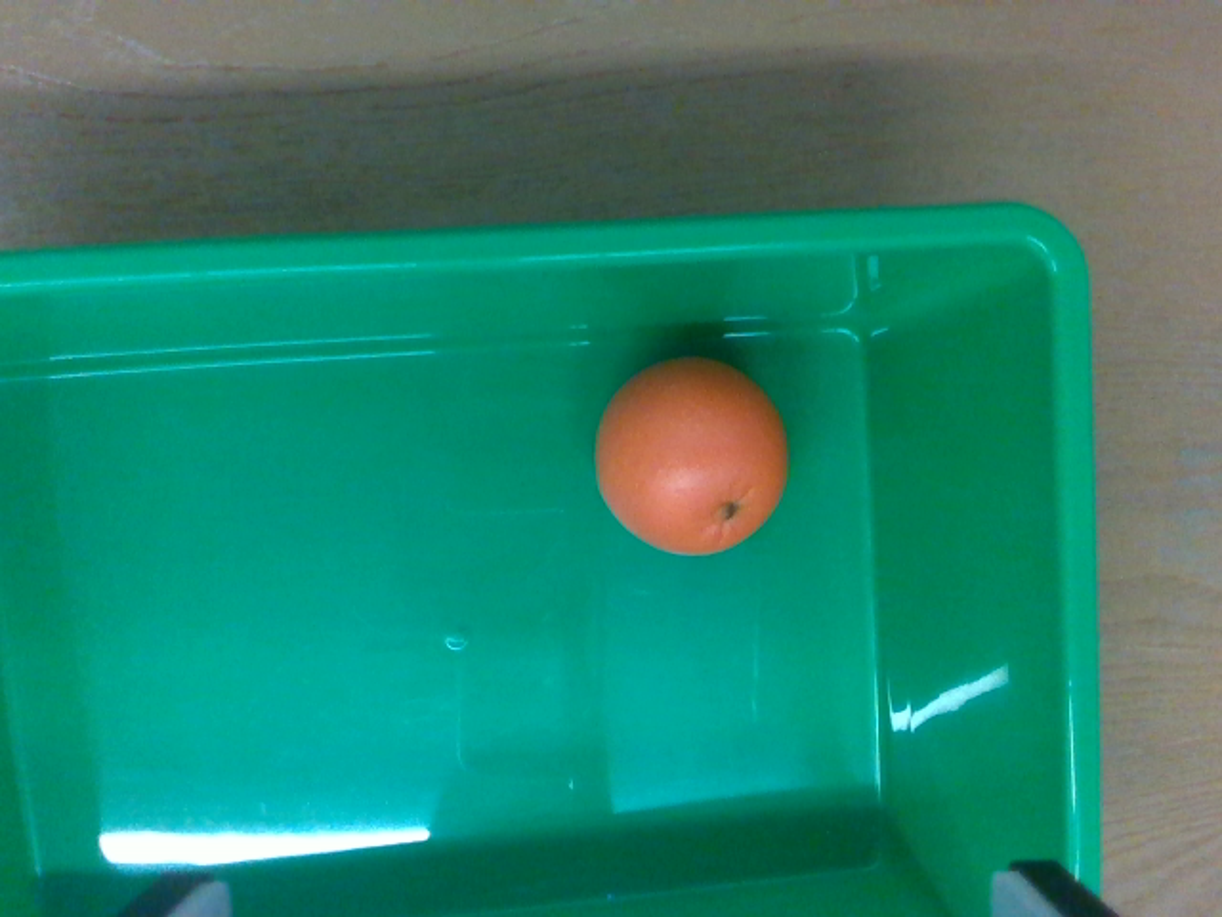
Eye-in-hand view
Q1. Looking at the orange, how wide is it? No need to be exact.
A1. approximately 7 cm

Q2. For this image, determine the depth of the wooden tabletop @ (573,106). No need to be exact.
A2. approximately 45 cm

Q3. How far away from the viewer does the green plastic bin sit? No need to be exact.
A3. approximately 39 cm

